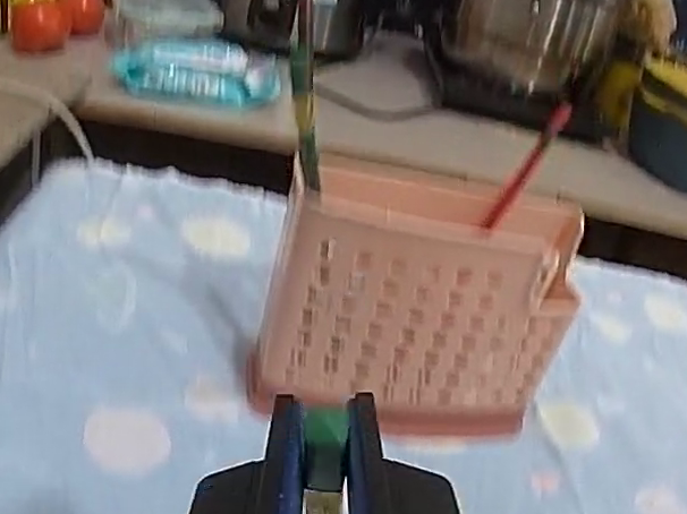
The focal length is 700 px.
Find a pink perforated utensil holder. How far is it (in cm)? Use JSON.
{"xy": [393, 297], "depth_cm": 37.4}
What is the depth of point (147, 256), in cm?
52.3
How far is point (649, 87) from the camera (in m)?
0.92
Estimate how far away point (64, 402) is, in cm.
37.5
